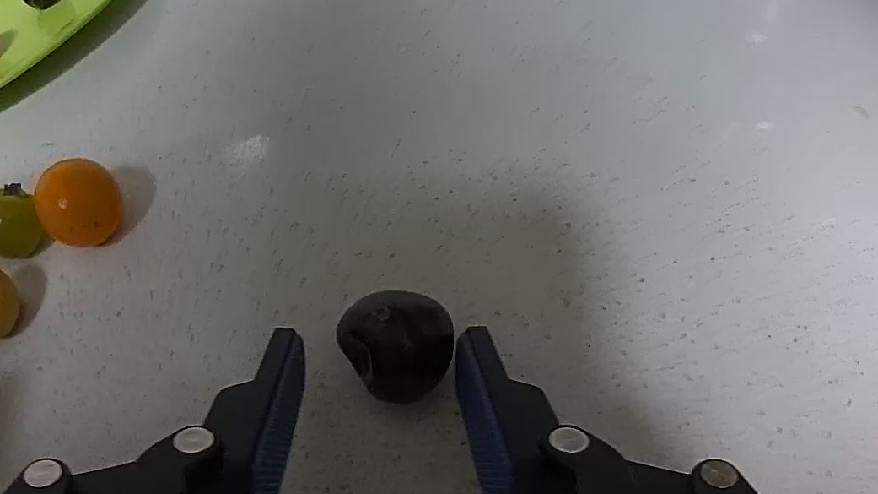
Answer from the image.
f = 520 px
For the green fruit seen at x=8, y=225 versus the dark fruit seen at x=393, y=339 in the camera frame, the vertical direction is up.
To place the green fruit seen at x=8, y=225 at the dark fruit seen at x=393, y=339, the robot would have to move it horizontally to the right in the image.
